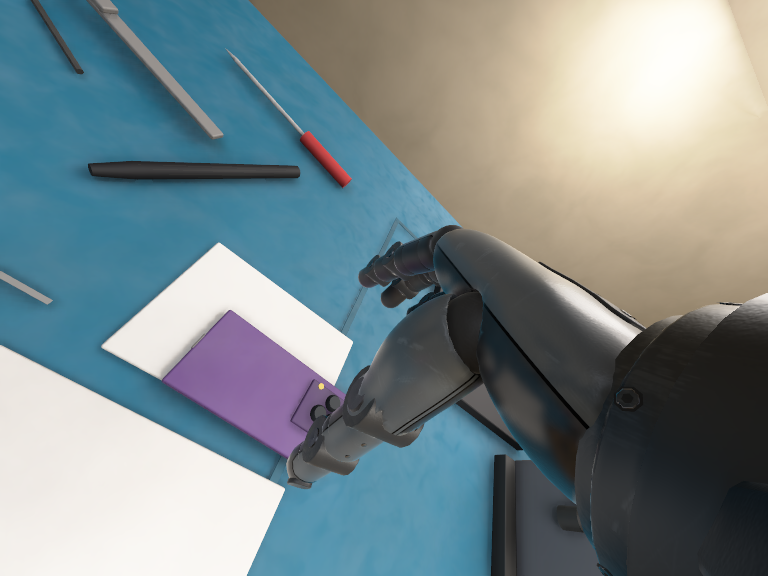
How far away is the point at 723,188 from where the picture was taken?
1.68 m

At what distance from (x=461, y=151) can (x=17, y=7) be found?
6.399 feet

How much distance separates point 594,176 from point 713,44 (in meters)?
0.66

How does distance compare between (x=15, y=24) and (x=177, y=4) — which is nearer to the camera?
(x=15, y=24)

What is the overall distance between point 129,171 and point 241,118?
0.18m

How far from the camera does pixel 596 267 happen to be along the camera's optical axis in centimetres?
221.3

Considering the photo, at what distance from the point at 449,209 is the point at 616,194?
1.01m

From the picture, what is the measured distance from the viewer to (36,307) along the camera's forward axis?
8.06 inches

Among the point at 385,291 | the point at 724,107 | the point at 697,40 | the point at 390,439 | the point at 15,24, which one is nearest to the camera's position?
the point at 390,439

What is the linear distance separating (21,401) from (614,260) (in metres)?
2.70

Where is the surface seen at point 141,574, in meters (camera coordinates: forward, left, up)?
(0.184, 0.148, -0.175)

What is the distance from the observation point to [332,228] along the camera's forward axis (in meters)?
0.42

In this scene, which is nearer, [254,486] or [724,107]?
[254,486]

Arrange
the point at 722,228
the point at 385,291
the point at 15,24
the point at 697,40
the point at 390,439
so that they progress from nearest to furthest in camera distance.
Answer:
the point at 390,439
the point at 385,291
the point at 15,24
the point at 697,40
the point at 722,228

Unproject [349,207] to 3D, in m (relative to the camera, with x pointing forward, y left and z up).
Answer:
(0.463, 0.053, 0.123)

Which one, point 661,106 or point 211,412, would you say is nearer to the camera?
point 211,412

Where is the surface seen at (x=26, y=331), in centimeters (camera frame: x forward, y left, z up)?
(19.7, 23.3, -2.8)

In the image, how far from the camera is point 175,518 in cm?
20.3

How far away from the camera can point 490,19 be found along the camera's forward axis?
1.48 metres

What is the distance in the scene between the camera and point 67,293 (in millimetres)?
218

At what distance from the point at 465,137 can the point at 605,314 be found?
207.9 centimetres

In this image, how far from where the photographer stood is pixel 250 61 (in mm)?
454

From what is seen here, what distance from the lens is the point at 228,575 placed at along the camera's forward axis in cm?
20.8
